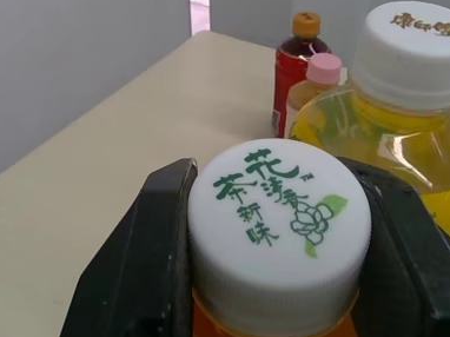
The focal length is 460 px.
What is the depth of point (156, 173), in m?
0.086
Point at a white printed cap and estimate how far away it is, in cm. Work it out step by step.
Location: (282, 220)
Opposite edges: (191, 239), (369, 239)
Apparent span = 369 - 191 = 178 px
Real span ≈ 2.8 cm
Distance = focal length · real span / apparent span = 460 · 2.8 / 178 = 7.2 cm
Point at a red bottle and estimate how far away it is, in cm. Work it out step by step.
Location: (295, 51)
Opposite edges: (272, 114), (320, 18)
Apparent span = √((320 - 272)² + (114 - 18)²) = 107 px
Real span ≈ 12.3 cm
Distance = focal length · real span / apparent span = 460 · 12.3 / 107 = 52.9 cm
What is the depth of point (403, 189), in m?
0.078
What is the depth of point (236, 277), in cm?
6.8
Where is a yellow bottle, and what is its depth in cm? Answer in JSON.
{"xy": [394, 120], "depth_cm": 10.1}
